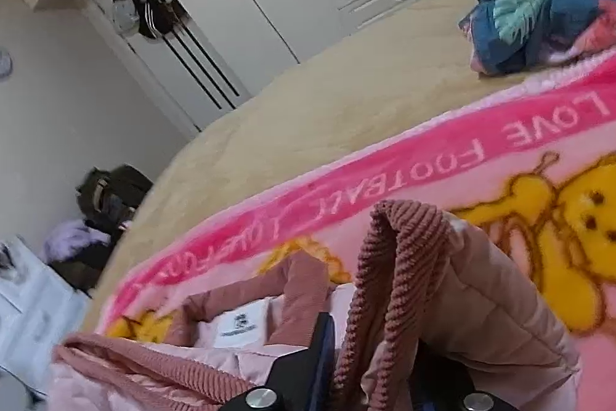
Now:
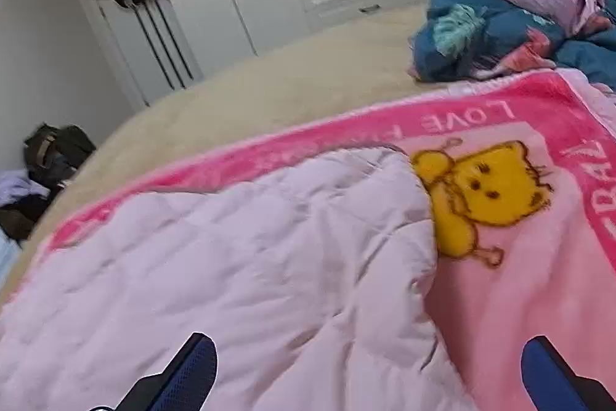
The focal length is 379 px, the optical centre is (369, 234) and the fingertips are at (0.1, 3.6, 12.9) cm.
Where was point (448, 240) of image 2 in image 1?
[569, 308]
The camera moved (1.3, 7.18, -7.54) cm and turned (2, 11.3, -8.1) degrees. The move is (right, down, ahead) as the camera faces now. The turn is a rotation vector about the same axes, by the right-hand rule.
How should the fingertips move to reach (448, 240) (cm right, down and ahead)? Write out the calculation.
Match in image 1: (569, 308)
Lens distortion: too large to triangulate
Depth: about 33.3 cm
Right of the camera: about 7.1 cm
Down from the camera: about 0.5 cm
Offset = (right, down, depth) - fingertips = (7.1, 0.5, 33.3) - (0.1, 3.6, 12.9) = (7.0, -3.1, 20.4) cm
Between the fingers? no
